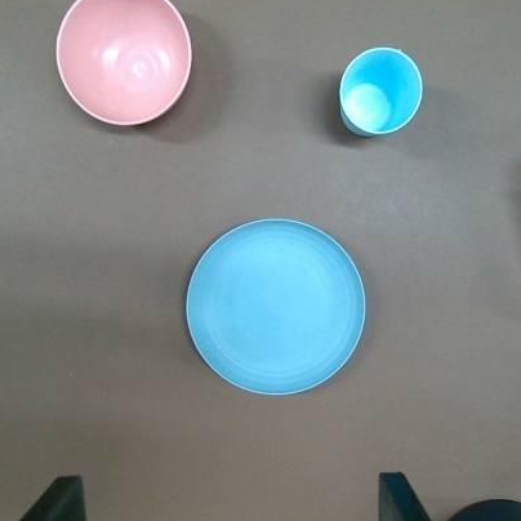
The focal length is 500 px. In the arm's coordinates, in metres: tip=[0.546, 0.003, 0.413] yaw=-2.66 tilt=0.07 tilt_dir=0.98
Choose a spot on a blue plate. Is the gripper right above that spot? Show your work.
Blue plate: pixel (276, 303)
Going straight down, the gripper lands at: (274, 297)
Offset right in the picture ≈ 0.003 m
Offset up in the picture ≈ -0.008 m
Picture right, in the arm's axes = (cos(yaw), sin(yaw)) = (cos(-2.66), sin(-2.66)) = (-0.886, -0.463)
Picture up, in the arm's axes = (-sin(yaw), cos(yaw)) = (0.463, -0.886)
Move = offset right * picture right + offset up * picture up = 0.003 * (-0.886, -0.463) + (-0.008) * (0.463, -0.886) = (-0.006, 0.006) m
New position = tip + move = (0.546, 0.003) + (-0.006, 0.006) = (0.540, 0.009) m
Length of the move = sqrt((-0.006)^2 + 0.006^2) = 0.008 m
Lined up (within 0.02 m)? 0.008 < 0.02, so yes
